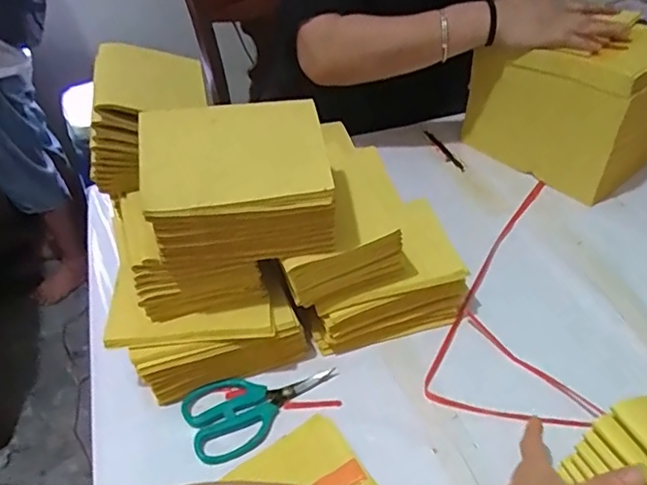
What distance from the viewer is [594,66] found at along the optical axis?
724 mm

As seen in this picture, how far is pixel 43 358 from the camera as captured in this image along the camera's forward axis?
168.6 centimetres

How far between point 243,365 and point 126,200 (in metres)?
0.214

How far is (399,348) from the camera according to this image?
621 mm

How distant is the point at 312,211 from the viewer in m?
0.509

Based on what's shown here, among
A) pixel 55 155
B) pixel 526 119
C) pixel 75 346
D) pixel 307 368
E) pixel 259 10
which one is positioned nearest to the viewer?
pixel 307 368

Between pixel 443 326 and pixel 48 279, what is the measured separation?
1.860 m

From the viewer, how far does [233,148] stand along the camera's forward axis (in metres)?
0.560

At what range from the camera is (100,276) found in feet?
2.618

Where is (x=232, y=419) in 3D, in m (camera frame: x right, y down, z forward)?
(-0.089, 0.174, 0.563)

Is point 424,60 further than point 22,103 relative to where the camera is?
No

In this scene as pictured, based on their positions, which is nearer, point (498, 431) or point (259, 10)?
point (498, 431)

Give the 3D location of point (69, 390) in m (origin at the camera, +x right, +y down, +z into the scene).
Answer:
(-0.725, 0.422, 1.635)

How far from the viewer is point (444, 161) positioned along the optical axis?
88.9cm

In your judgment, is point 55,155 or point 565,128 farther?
point 55,155

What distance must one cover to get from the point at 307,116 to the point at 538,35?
0.385 meters

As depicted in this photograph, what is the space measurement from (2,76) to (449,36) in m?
1.186

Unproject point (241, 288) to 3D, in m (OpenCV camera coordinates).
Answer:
(-0.082, 0.046, 0.573)

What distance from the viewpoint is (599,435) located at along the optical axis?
0.446 meters

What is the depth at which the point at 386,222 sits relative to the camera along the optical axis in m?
0.655

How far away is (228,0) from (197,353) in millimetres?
989

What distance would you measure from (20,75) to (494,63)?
1208mm

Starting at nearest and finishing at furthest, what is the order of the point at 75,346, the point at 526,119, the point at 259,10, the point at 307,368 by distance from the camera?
the point at 307,368
the point at 526,119
the point at 259,10
the point at 75,346
